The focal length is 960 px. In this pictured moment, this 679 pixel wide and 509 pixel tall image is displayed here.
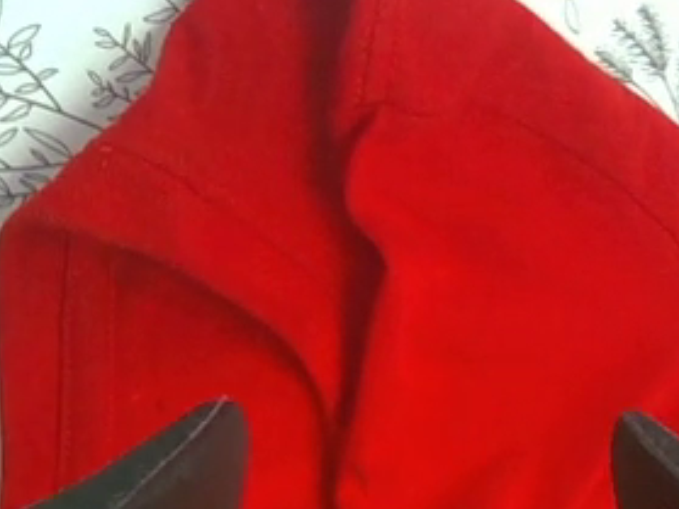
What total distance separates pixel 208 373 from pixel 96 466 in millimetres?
29

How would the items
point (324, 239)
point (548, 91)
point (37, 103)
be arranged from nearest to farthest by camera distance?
point (37, 103)
point (324, 239)
point (548, 91)

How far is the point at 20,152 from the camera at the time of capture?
0.607ft

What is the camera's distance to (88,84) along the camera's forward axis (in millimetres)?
189

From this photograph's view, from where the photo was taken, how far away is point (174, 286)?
0.647 ft

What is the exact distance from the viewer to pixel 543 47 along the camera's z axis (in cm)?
22.6

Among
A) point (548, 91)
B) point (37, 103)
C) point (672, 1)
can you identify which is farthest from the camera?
point (672, 1)

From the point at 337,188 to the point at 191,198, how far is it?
0.034 metres

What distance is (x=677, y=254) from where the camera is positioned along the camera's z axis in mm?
265

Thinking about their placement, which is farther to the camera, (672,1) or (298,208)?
(672,1)

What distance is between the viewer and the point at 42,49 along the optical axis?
18.4 centimetres

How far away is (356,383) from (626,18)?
0.399 ft

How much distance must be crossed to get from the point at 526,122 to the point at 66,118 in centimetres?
10.5

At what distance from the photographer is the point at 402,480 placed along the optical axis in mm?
232

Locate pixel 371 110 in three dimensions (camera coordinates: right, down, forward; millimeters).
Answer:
(7, -31, 207)

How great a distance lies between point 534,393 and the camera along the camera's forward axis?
0.250 meters

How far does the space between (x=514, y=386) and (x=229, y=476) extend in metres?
0.114

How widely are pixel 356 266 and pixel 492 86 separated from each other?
53 mm

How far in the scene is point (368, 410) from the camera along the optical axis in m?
0.220

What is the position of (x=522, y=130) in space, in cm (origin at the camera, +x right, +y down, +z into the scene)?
(4.4, -3.0, 22.8)

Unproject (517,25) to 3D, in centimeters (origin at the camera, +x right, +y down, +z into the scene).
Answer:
(4.1, -5.3, 22.1)

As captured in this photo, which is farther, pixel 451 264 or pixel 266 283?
pixel 451 264

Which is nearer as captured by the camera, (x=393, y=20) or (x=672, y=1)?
(x=393, y=20)
